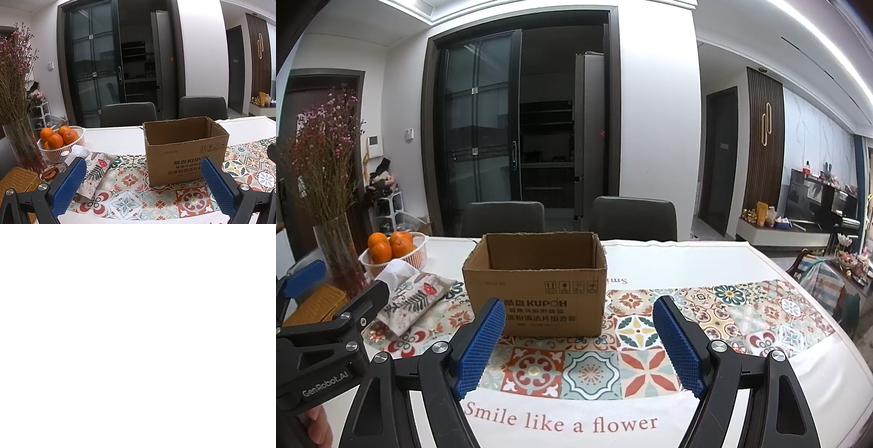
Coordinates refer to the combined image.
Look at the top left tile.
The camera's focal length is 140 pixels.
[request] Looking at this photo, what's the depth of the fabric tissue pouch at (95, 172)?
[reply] 387 millimetres.
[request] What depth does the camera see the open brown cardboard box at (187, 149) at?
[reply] 324 millimetres.
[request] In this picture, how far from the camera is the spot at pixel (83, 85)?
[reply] 1728 millimetres.
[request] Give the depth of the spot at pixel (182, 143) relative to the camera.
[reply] 318 millimetres.
